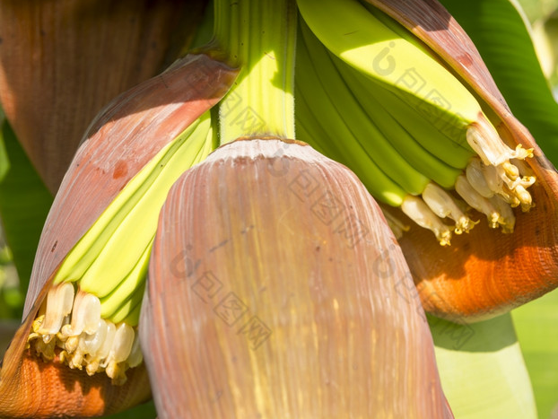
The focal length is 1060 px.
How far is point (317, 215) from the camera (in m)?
0.370
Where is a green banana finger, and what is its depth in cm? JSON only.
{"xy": [386, 55], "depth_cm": 40.2}
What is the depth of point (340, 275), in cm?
36.2
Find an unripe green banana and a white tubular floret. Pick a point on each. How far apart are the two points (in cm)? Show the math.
Unripe green banana: pixel (132, 222), depth ≈ 41.1 cm
White tubular floret: pixel (446, 207), depth ≈ 44.0 cm
Difference in the image plane ≈ 12.6 cm
Depth difference = 44.0 − 41.1 = 2.9 cm
Straight-line distance = √(difference in the image plane² + depth difference²) = √(12.6² + 2.9²) = 12.9 cm
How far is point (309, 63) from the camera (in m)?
0.464
